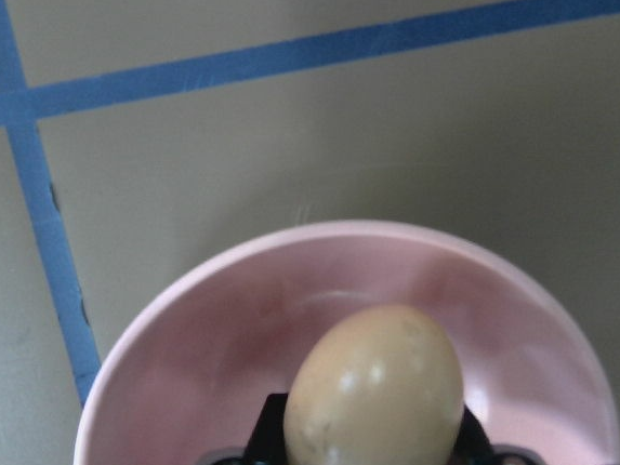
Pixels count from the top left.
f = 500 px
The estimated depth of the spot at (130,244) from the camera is 16.6 cm.
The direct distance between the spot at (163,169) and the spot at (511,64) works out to 11.9 cm.
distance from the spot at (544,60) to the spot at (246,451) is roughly 15.0 cm
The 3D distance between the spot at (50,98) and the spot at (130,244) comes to 5.3 cm.
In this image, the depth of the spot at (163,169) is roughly 16.4 cm.
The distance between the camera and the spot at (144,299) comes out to 16.8 cm.
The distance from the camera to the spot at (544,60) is 16.3 cm.
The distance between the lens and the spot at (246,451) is 12.2 cm.
